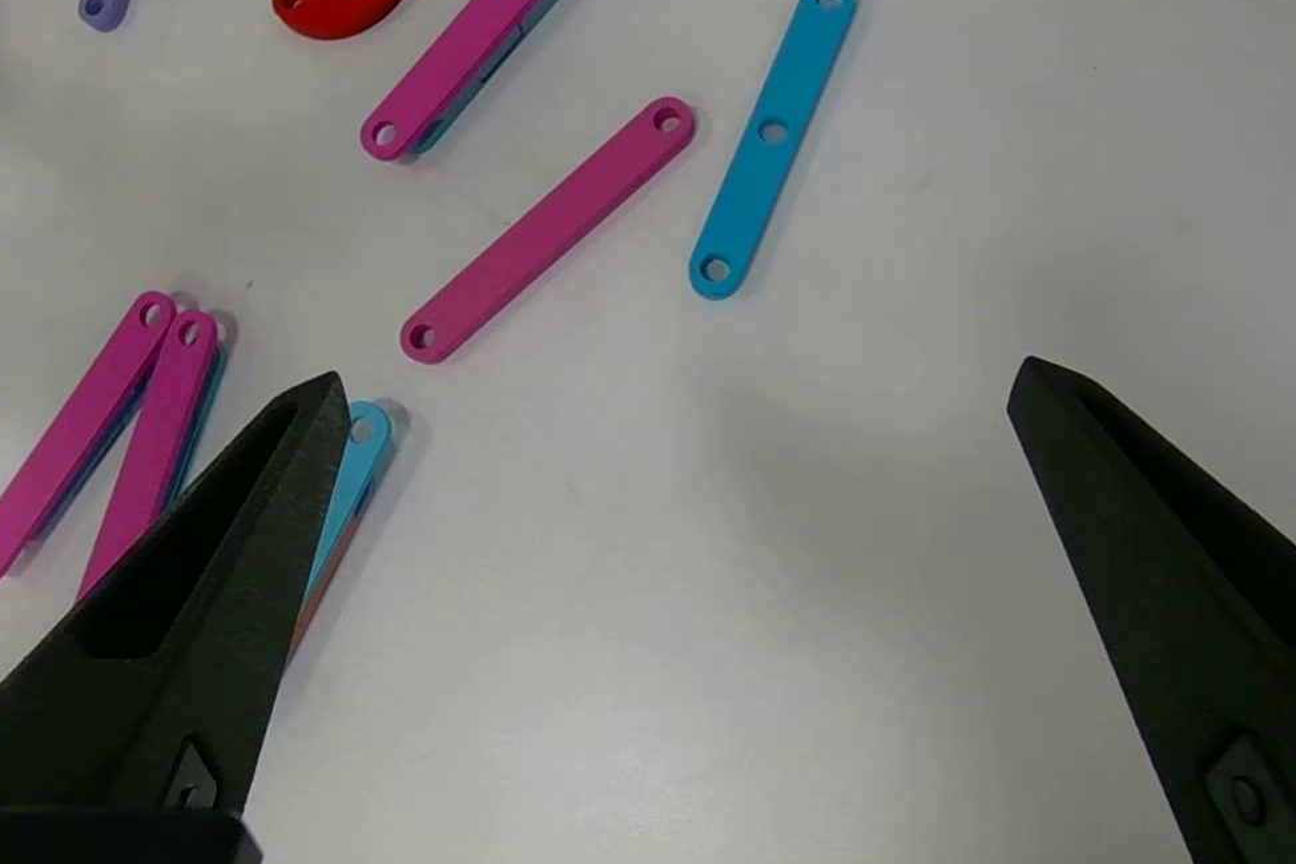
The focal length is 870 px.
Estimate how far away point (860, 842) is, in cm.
24.6
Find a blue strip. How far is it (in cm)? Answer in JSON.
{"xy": [816, 33], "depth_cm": 28.6}
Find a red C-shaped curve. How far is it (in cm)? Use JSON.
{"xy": [325, 13], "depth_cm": 33.5}
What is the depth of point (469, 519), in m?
0.29
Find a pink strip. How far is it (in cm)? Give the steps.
Location: (656, 133)
Edges: (408, 355), (687, 107)
Apparent size = sqrt((687 - 408)^2 + (355 - 107)^2) = 373 px
Physical size ≈ 12.8 cm
Distance from the camera = focal length * physical size / apparent size = 870 * 12.8 / 373 = 29.9 cm
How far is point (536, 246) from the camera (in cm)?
29.7
